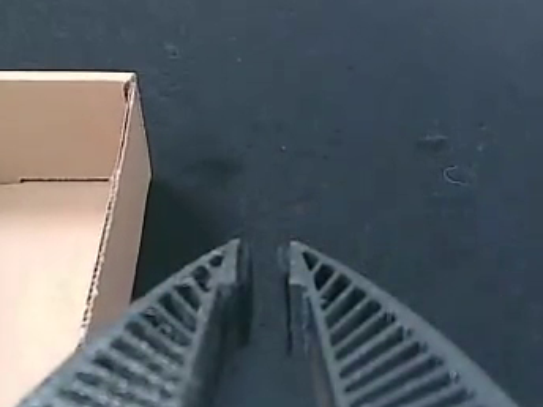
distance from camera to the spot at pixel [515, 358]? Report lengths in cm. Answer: approximately 25.0cm
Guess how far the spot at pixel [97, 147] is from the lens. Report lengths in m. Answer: approximately 0.296m
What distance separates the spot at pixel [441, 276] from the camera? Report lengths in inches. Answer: approximately 10.6in
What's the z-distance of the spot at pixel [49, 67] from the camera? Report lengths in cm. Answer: approximately 35.5cm
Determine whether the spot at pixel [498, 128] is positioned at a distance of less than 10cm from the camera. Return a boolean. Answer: false
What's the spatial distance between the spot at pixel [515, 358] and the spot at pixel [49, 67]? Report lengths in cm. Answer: approximately 25.1cm
